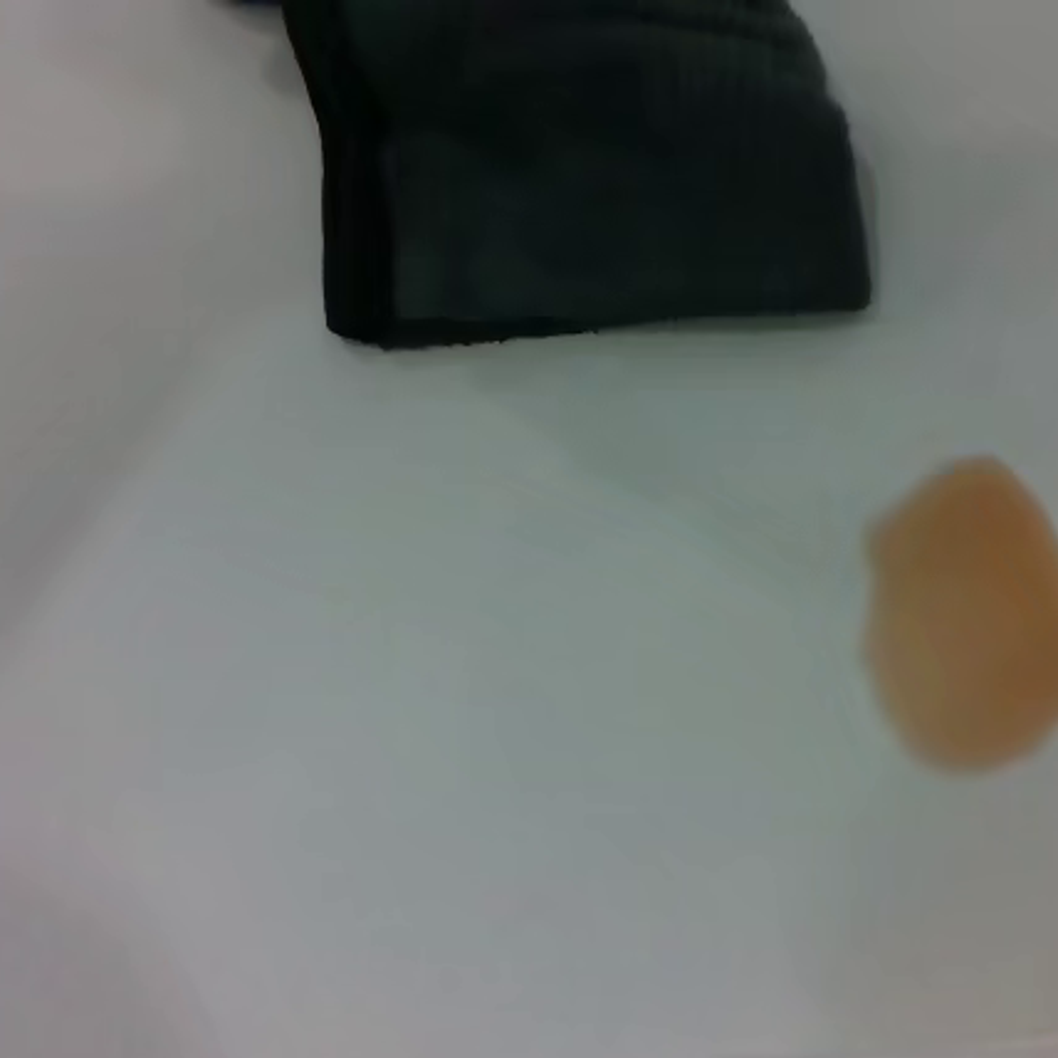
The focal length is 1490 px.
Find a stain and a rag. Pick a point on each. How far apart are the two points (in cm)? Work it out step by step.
Stain: pixel (977, 614), depth ≈ 25.2 cm
Rag: pixel (587, 176), depth ≈ 28.5 cm
Gap in the image plane ≈ 10.7 cm
Depth gap = 28.5 − 25.2 = 3.3 cm
Straight-line distance = √(gap in the image plane² + depth gap²) = √(10.7² + 3.3²) = 11.2 cm
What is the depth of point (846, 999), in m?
0.229
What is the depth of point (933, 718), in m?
0.245
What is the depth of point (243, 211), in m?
0.306
